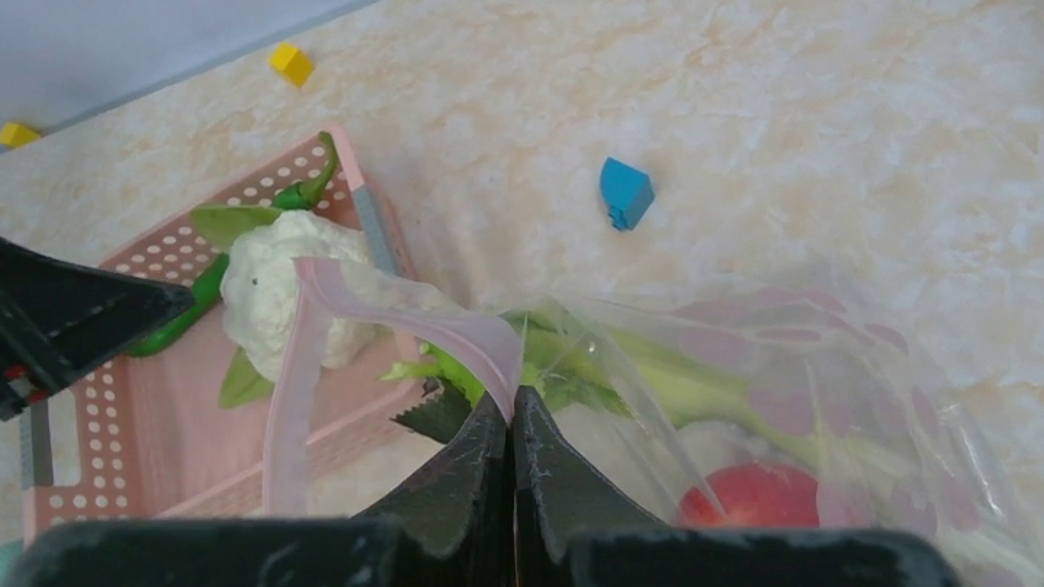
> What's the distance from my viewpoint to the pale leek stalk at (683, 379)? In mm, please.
370 millimeters
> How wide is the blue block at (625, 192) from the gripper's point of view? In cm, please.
3.8 centimeters
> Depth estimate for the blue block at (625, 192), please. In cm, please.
40.4 centimeters
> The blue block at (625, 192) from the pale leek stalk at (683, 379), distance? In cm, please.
12.5 centimeters
